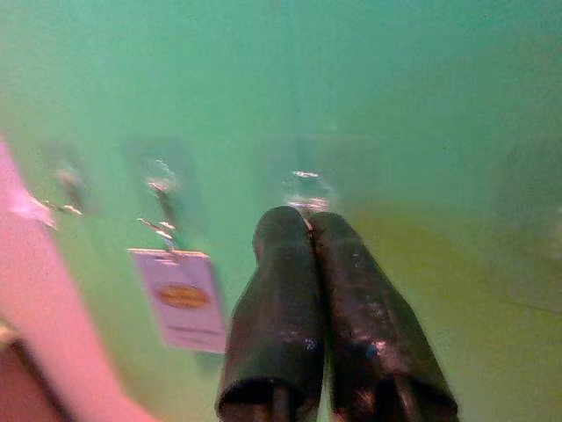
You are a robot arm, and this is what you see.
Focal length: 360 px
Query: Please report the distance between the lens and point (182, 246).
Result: 211 millimeters
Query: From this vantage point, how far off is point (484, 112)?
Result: 104 millimeters
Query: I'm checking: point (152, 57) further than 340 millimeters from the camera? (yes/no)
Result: no
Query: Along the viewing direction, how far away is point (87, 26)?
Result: 169 millimeters
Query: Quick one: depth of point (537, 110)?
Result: 97 millimeters
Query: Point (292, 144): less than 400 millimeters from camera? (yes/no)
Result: yes
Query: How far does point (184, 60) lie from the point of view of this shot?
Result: 149 millimeters
